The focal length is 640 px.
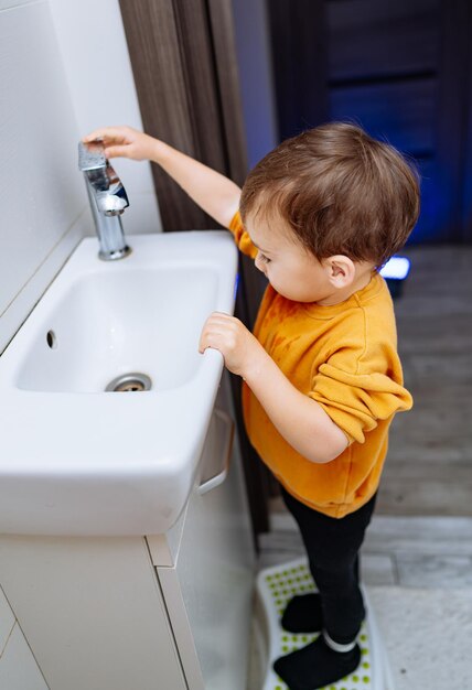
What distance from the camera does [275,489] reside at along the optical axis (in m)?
1.64

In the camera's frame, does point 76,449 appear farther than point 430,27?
No

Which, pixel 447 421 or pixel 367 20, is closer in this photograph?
pixel 447 421

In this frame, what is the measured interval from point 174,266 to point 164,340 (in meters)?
0.12

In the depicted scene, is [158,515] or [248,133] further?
[248,133]

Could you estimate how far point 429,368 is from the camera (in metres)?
2.09

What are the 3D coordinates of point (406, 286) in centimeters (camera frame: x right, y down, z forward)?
(69, -24, 258)

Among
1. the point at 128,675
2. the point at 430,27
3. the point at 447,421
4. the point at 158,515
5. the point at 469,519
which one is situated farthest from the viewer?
the point at 430,27

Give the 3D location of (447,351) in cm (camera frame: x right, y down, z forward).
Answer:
(72, 2, 216)

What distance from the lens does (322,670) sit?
1190 mm

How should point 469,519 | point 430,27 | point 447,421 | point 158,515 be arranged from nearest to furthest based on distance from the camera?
point 158,515 < point 469,519 < point 447,421 < point 430,27

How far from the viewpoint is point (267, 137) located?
7.34 feet

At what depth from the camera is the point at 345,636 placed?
1171 millimetres

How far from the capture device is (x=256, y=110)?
6.93 feet

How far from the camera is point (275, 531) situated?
1.59 m

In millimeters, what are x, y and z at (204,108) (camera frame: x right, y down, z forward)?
(-50, -380, 1026)

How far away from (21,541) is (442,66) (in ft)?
7.82

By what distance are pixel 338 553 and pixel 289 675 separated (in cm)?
33

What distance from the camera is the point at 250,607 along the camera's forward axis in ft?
4.52

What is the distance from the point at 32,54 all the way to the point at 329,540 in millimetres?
861

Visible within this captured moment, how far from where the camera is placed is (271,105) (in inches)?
95.0

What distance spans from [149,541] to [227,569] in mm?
433

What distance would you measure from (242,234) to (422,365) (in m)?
1.31
